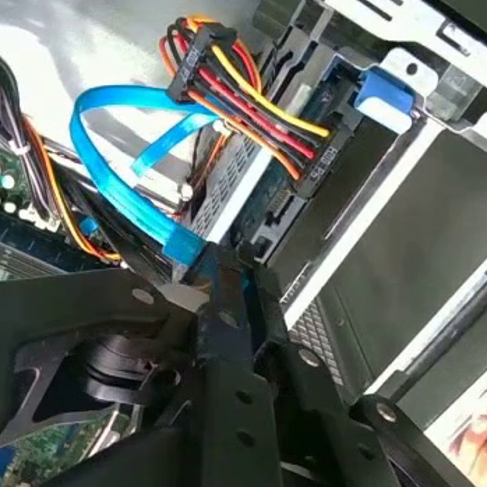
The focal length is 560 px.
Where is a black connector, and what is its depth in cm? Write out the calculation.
Position in the image: (212, 32)
Edge pixels: (170, 98), (224, 25)
Span in the image = √((224 − 170)² + (98 − 25)²) = 91 px
Physical span ≈ 2.6 cm
Distance = focal length × physical span ÷ span in the image = 560 × 2.6 ÷ 91 = 16.0 cm
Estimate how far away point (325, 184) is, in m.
0.181
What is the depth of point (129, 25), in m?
0.292
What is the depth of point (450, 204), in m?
0.246
